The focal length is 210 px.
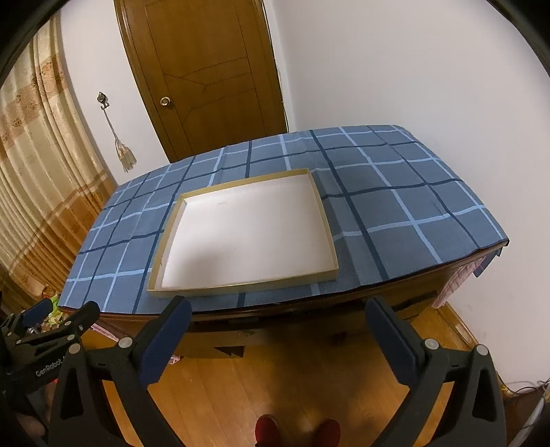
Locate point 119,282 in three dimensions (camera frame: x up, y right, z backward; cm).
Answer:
(-9.6, -33.0, -34.5)

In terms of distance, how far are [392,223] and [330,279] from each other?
16.2 cm

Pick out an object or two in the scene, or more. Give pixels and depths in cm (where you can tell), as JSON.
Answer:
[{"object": "curtain", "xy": [41, 172]}, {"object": "blue checked cloth", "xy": [395, 206], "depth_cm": 36.6}, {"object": "wooden door", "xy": [205, 75], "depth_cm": 110.2}, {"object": "shallow tan box", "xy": [327, 238], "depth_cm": 34.2}, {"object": "wooden floor", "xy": [275, 385], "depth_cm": 77.1}]

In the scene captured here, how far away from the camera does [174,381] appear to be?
31.64 inches

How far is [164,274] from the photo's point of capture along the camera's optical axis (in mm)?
344

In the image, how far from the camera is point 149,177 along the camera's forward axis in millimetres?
677

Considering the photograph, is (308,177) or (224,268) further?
(308,177)

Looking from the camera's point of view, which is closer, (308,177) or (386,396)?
(308,177)

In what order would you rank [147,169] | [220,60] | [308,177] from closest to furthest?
[308,177] → [220,60] → [147,169]

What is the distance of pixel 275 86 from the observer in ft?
4.40

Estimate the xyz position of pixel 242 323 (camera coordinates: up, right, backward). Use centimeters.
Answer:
(-13.7, -5.5, -31.3)

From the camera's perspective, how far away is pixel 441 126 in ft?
1.58

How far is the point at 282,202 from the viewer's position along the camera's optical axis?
423 mm

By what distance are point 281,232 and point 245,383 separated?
2.670 ft

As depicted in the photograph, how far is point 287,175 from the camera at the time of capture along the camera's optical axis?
18.63 inches

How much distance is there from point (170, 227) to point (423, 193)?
55.1 cm

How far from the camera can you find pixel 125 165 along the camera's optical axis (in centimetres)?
122.4

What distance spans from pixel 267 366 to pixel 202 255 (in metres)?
0.74
